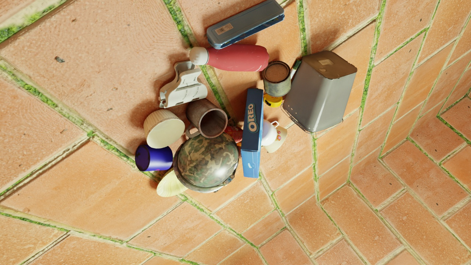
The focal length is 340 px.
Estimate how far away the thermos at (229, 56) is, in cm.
89.1
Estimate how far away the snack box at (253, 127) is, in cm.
112.4
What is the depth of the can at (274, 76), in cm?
107.4
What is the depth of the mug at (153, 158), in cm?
102.7
